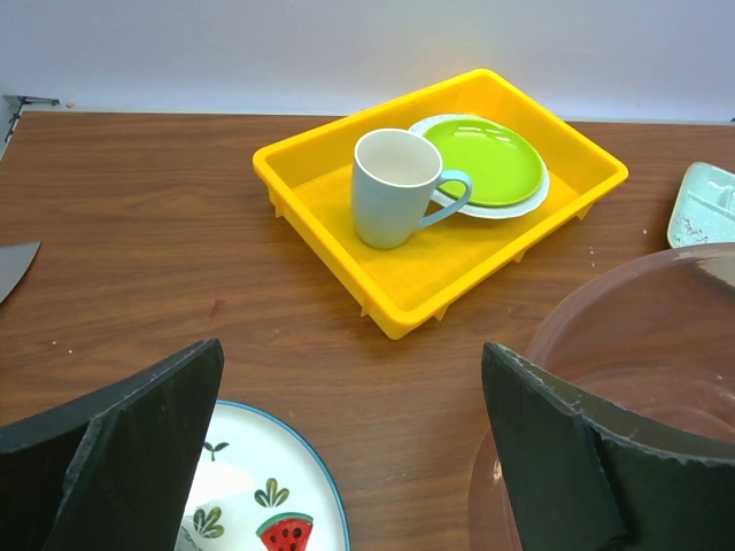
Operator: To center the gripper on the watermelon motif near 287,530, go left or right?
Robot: Left!
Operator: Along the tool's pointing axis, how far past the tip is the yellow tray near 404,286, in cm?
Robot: About 22.0 cm, forward only.
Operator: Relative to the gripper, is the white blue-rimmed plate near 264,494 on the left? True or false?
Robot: true
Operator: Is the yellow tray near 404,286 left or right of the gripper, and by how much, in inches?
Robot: For the yellow tray near 404,286: 1.6 in right.
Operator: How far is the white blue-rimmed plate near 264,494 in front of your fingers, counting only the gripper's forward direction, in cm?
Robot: 1.1 cm from the fingertips.
